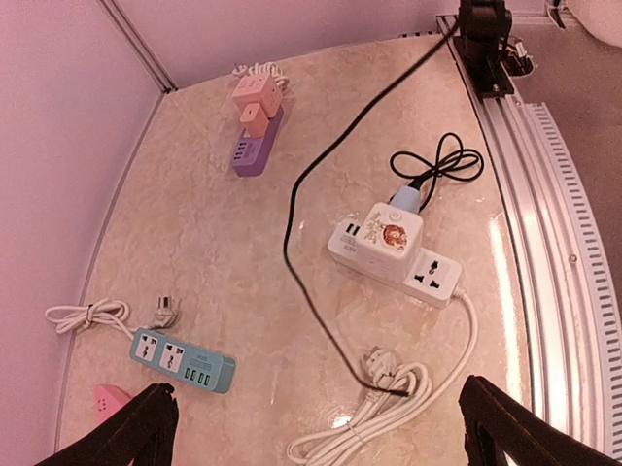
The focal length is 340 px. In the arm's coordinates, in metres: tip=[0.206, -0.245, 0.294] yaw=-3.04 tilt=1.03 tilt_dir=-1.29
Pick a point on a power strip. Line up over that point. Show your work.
Power strip: pixel (206, 369)
Where the gripper would land: (391, 412)
Gap right in the picture ≈ -0.213 m
Gap up in the picture ≈ 0.055 m
Picture right, in the arm's axes = (cos(yaw), sin(yaw)) = (cos(-3.04), sin(-3.04)) = (-0.995, -0.101)
Picture up, in the arm's axes = (-sin(yaw), cos(yaw)) = (0.101, -0.995)
Move = gap right × picture right + gap up × picture up = -0.213 × (-0.995, -0.101) + 0.055 × (0.101, -0.995) = (0.217, -0.033) m
Target = tip + move = (0.206, -0.245) + (0.217, -0.033) = (0.423, -0.278) m
Length of the move = √(0.217² + (-0.033)²) = 0.219 m
Already lined up (within 0.02 m)? 0.219 ≥ 0.02, so no
